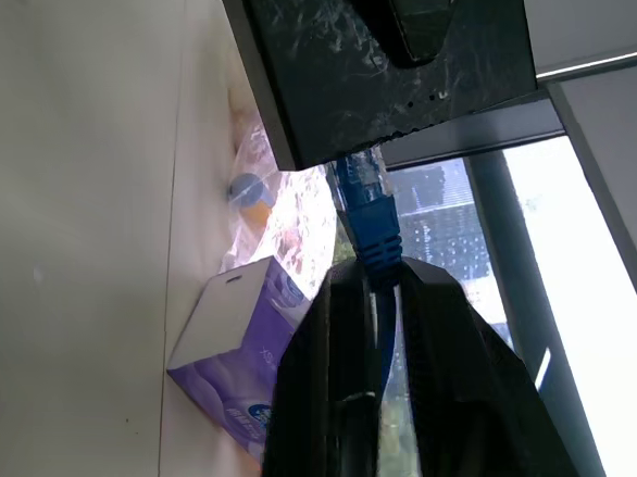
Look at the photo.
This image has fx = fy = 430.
1. Estimate depth: the spot at pixel (573, 86).
968 millimetres.
2. depth from camera for the spot at pixel (392, 217)
86 millimetres.
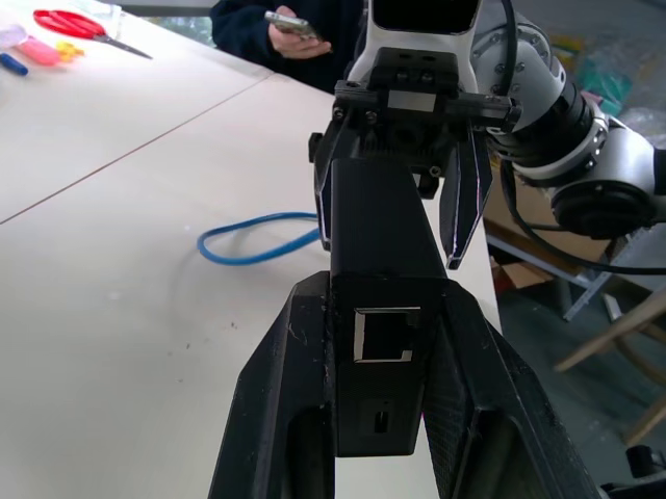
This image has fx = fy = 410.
3. Estimate depth: the spot at pixel (308, 348).
67 millimetres.
4. depth from camera for the spot at pixel (68, 181)
322 millimetres.
